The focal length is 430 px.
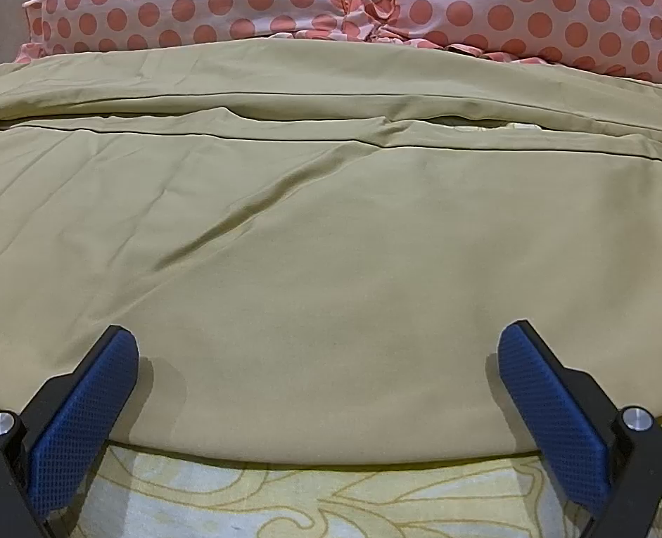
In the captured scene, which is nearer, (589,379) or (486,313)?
(589,379)

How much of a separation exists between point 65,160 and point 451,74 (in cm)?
29.3

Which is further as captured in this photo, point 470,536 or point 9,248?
point 9,248

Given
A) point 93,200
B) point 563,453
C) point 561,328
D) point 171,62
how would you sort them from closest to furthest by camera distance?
point 563,453, point 561,328, point 93,200, point 171,62

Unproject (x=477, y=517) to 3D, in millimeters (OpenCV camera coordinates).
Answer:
(34, 59, 84)

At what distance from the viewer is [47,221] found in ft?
0.536

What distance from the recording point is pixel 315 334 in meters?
0.127

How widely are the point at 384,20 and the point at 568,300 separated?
1.362 feet

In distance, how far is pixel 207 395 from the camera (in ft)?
0.362

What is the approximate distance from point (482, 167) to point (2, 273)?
0.224m

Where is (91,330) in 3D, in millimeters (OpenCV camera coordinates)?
(-75, 21, 121)

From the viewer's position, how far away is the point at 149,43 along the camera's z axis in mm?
421

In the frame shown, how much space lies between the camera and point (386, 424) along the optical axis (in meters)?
0.104

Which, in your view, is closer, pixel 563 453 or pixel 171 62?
pixel 563 453

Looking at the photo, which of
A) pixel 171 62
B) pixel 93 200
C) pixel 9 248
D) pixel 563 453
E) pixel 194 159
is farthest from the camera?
pixel 171 62

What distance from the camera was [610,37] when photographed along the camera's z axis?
350 millimetres

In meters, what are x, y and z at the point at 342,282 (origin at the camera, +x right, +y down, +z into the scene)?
(0.004, 0.004, 0.144)

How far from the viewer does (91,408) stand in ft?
0.276

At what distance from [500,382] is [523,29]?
41.5 centimetres

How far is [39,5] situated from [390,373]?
0.680 m

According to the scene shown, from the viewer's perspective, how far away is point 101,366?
0.091 meters

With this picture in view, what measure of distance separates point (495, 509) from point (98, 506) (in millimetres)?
94

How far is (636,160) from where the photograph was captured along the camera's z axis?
0.207m
